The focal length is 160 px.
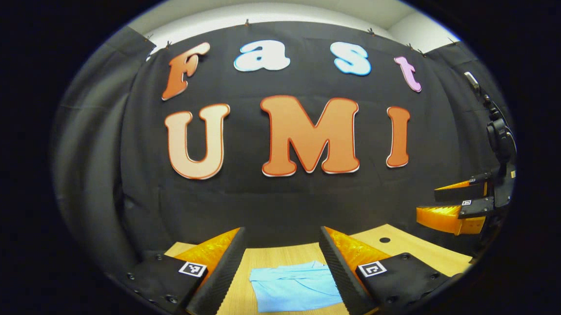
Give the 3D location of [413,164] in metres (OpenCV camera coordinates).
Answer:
(0.686, 0.035, 0.585)

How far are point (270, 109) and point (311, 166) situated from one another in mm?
281

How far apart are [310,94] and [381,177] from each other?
501 millimetres

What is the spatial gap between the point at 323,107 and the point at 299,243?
65.7cm

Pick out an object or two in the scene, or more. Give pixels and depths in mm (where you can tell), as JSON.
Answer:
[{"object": "desk", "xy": [283, 256], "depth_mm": 518}, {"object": "light-blue shirt", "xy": [295, 288]}]

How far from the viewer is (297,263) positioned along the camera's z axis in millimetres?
463

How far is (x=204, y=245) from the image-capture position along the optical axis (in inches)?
3.65

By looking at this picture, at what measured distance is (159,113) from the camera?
53.7 cm

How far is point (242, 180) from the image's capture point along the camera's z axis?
21.85 inches

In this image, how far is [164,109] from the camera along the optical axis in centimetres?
53.8

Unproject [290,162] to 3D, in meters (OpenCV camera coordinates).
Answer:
(0.036, 0.022, 0.556)

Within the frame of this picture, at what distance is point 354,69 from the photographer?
1.832 feet

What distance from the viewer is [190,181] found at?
54.5cm

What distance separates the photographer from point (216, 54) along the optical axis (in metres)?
0.540

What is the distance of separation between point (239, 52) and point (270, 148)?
0.538 m
